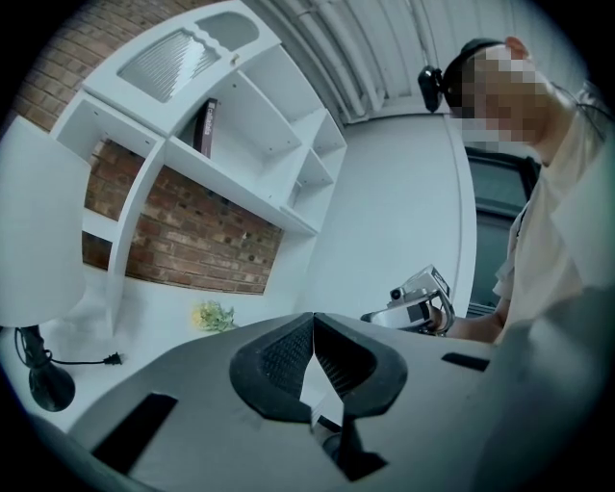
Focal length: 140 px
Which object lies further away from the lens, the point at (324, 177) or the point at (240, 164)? the point at (324, 177)
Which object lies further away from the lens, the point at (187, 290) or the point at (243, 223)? the point at (243, 223)
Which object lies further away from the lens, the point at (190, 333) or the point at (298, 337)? the point at (190, 333)
